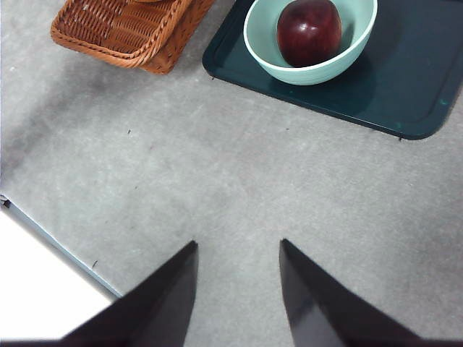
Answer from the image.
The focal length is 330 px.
1. Tell me how much farther the gripper must advance to line up with the tray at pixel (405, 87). A rough figure will do. Answer in a sentence.
To be level with the tray, the gripper must still advance 205 mm.
2. Tell me how much farther the gripper must advance to line up with the basket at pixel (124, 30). A rough figure will do. Answer in a sentence.
To be level with the basket, the gripper must still advance 398 mm.
3. Tell me how much farther the gripper must advance to line up with the plum. A rough figure will do. Answer in a sentence.
To be level with the plum, the gripper must still advance 212 mm.
4. Find the left/right offset of the plum relative to the tips of the gripper. A rough figure will do. Answer in a sentence.
For the fingers to line up with the plum, the hand should shift 63 mm to the right.
5. Need the left-right offset of the tray wrt the fingertips. A rough figure will do. Answer in a sentence.
Laterally, the tray lies away from the gripper tips by 154 mm to the right.
6. What's the image-vertical offset of the basket from the gripper's line in the wrist camera? A rough figure will do. Answer in a sentence.
The up/down move of the end effector in its own frame that lines it up with the basket is 92 mm up.
